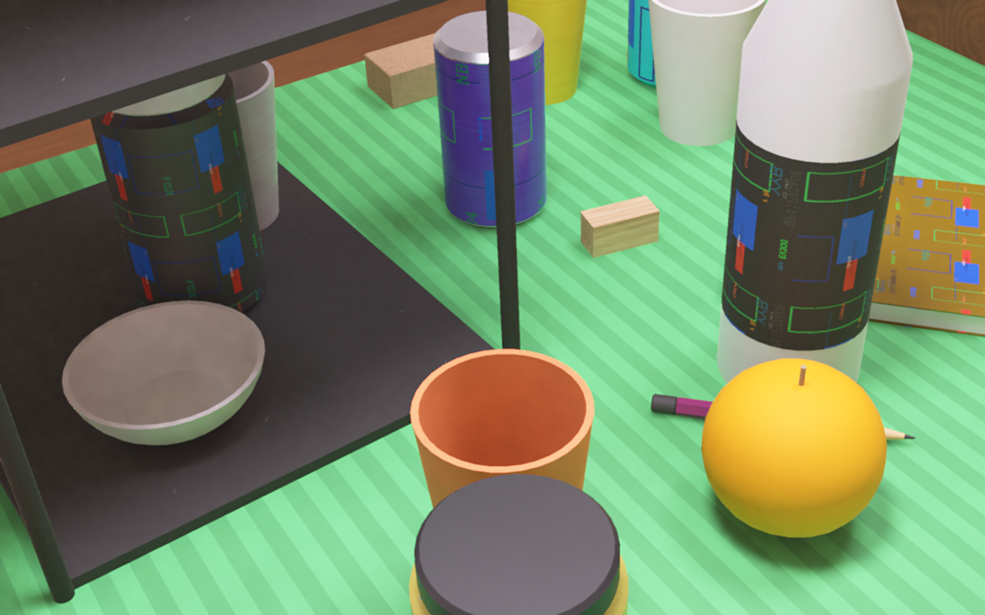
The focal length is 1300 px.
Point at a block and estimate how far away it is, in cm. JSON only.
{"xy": [619, 226], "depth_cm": 78.4}
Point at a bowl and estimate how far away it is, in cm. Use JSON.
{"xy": [165, 371], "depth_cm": 70.3}
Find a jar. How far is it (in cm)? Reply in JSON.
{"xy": [185, 197], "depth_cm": 68.2}
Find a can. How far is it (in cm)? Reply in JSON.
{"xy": [474, 118], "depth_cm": 76.9}
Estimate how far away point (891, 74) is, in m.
0.567
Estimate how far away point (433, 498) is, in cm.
53.1
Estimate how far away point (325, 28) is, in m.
0.530
